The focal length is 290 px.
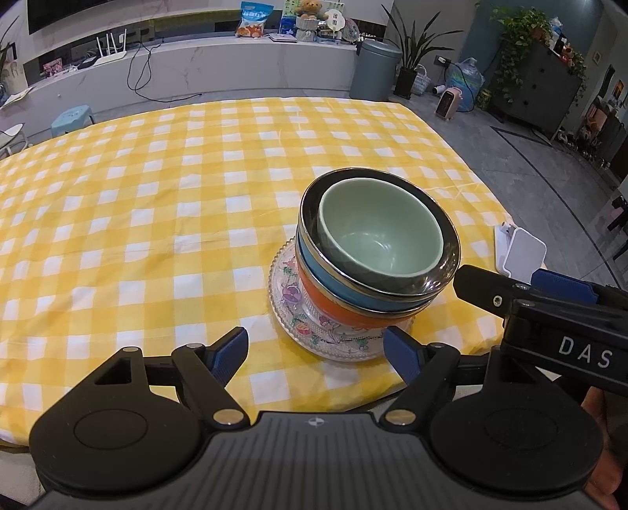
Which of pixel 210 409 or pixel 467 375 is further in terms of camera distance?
pixel 467 375

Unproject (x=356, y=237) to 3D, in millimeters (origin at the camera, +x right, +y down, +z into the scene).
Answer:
(35, -21, 249)

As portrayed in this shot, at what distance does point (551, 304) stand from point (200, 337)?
26.3 cm

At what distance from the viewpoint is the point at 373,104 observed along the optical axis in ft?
2.086

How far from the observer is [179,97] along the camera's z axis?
54.64 inches

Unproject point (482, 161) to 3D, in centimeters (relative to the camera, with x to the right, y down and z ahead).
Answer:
(101.0, -61.2, 149.8)

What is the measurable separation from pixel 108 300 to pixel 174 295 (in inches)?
3.10

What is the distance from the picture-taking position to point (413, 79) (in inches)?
68.54

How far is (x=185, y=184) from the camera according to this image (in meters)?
0.367

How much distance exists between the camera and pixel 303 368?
0.252 metres

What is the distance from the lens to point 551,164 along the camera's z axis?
1.956m

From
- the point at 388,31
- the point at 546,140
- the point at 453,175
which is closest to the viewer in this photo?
the point at 453,175

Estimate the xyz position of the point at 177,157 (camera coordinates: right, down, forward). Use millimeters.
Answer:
(-213, -161, 400)

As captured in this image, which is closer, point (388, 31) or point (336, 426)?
point (336, 426)

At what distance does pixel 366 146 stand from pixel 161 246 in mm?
380

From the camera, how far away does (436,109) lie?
72.98 inches

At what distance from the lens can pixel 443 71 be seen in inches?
76.97

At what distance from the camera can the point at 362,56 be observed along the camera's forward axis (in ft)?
4.656

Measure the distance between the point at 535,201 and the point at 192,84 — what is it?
7.085 feet

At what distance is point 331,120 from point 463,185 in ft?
0.936

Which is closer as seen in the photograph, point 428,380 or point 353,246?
point 428,380

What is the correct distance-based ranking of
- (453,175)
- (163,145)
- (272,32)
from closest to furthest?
(163,145) < (453,175) < (272,32)

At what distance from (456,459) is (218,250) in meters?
0.306
